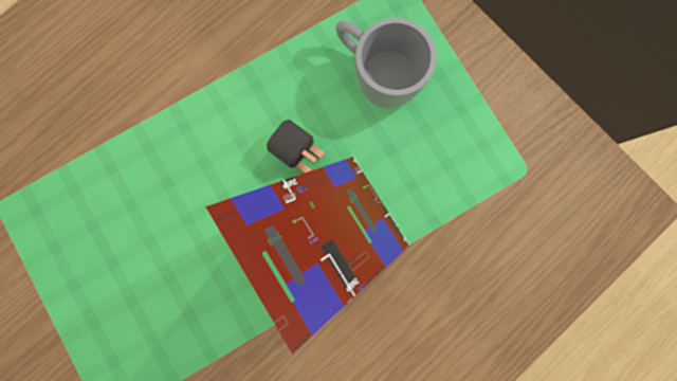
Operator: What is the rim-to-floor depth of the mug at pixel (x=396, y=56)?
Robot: 2.1 in
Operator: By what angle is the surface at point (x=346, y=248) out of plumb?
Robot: 36°
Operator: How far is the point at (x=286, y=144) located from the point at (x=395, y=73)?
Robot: 5.5 in
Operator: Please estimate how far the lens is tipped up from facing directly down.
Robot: 6°
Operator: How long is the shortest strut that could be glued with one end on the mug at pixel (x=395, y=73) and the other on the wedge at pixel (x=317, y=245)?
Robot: 2.3 in
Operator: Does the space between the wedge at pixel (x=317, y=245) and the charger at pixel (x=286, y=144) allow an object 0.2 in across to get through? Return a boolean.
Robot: true
